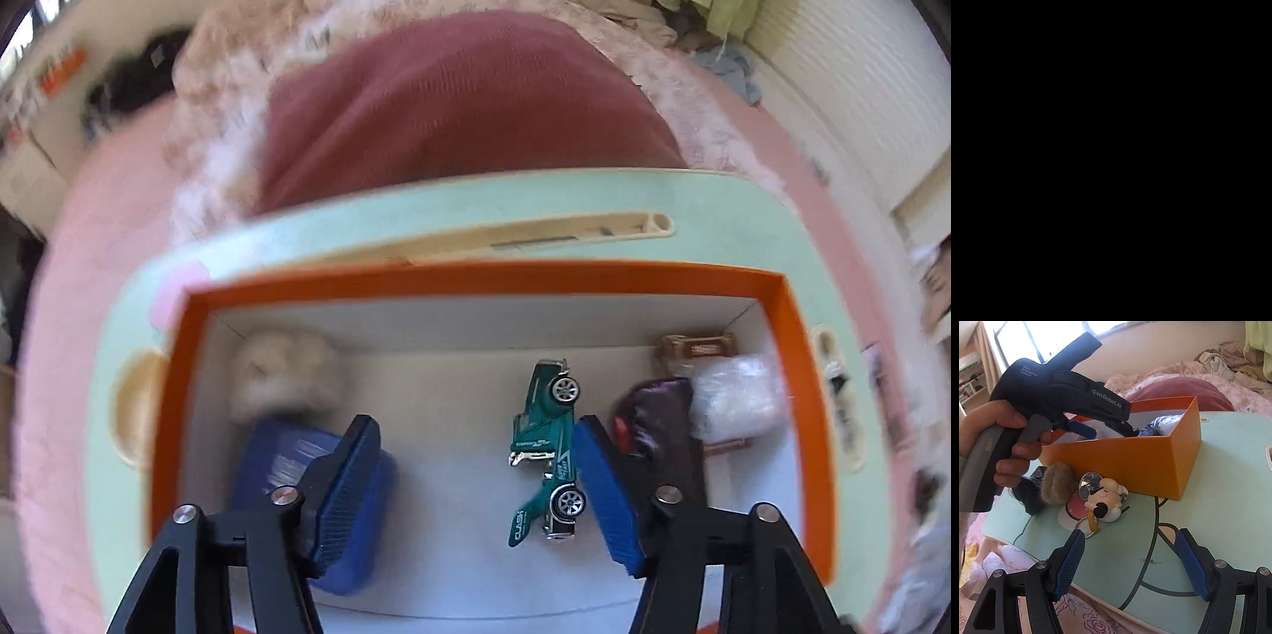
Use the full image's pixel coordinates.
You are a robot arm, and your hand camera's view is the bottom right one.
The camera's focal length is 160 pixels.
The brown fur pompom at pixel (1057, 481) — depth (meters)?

roughly 0.197 meters

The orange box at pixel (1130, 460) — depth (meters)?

roughly 0.148 meters

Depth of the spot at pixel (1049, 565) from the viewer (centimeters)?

roughly 7.2 centimeters

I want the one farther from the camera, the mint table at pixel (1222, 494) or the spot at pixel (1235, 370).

the spot at pixel (1235, 370)

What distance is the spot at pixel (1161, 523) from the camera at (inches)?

roughly 5.5 inches

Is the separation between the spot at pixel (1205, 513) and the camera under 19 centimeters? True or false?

true

